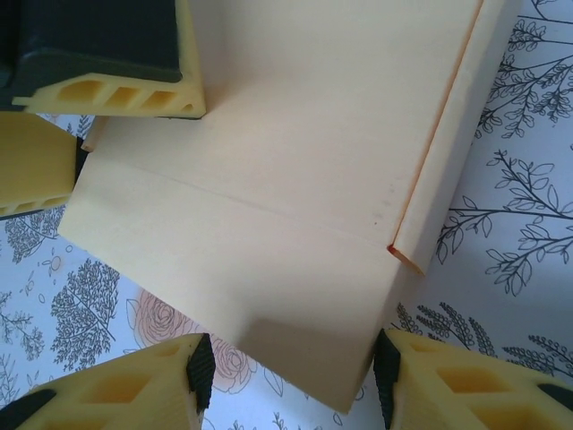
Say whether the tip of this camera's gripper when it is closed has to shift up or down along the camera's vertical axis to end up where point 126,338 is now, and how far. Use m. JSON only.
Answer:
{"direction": "down", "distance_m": 0.026}

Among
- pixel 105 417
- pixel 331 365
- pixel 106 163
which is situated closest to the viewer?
pixel 105 417

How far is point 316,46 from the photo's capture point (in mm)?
112

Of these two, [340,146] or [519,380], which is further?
[340,146]

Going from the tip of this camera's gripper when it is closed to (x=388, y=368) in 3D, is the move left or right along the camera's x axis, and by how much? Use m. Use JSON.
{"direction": "right", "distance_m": 0.022}

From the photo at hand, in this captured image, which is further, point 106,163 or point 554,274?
point 106,163

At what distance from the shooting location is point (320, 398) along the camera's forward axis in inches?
3.55

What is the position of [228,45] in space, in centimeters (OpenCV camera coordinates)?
(-2.3, -6.4, 13.0)

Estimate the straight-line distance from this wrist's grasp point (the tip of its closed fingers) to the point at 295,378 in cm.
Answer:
0.9

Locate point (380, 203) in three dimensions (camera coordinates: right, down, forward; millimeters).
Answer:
(24, -3, 92)

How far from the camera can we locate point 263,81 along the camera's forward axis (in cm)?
11.9

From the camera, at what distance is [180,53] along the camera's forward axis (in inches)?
3.86

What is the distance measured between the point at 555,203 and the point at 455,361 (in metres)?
0.070

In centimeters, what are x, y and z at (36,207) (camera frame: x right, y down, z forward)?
(-11.5, -0.3, 15.8)

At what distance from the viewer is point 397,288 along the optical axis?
94mm

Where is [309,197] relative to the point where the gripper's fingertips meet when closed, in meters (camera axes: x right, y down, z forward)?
(0.005, -0.041, 0.009)

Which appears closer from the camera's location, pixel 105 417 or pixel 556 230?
pixel 105 417

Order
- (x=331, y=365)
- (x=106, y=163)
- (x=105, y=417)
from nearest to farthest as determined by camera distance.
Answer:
(x=105, y=417) → (x=331, y=365) → (x=106, y=163)

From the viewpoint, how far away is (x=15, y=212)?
5.98 inches

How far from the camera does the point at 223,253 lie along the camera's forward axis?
4.37 inches

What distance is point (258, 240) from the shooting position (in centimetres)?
10.7

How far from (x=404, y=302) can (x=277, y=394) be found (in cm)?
6.0

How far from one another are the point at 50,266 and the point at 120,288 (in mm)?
68

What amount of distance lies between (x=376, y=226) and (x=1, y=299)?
26.2cm

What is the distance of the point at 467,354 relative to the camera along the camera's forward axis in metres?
0.075

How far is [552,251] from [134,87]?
132 millimetres

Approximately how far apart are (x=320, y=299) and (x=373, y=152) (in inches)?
1.68
